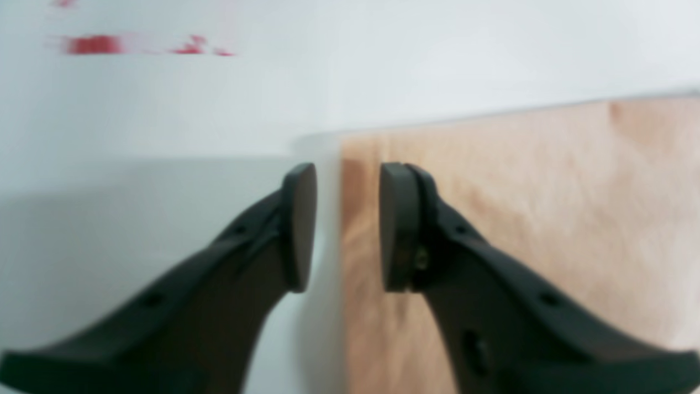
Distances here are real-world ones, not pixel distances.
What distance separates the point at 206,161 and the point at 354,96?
2.87 inches

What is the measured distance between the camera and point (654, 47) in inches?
5.31

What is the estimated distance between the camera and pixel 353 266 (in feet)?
0.451

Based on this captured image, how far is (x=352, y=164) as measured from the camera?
136 mm

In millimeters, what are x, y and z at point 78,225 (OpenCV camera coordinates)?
(-123, 13, 137)

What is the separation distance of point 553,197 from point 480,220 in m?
0.036

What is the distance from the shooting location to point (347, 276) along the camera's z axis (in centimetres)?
13.8

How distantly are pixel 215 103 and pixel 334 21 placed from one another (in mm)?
65

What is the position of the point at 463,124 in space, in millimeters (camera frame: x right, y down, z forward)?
(51, -33, 136)

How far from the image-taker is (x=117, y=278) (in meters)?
0.137

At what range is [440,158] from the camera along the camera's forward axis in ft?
0.445

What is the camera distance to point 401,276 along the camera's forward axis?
90mm

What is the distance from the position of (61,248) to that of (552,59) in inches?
9.47

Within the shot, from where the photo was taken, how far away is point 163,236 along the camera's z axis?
13.7 centimetres

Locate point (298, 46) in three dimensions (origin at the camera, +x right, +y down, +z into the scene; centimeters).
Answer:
(-2.4, -6.8, 13.8)

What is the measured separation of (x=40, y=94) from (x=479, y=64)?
201 millimetres

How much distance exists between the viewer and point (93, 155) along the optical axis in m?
0.137

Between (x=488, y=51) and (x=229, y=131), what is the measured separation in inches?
4.88
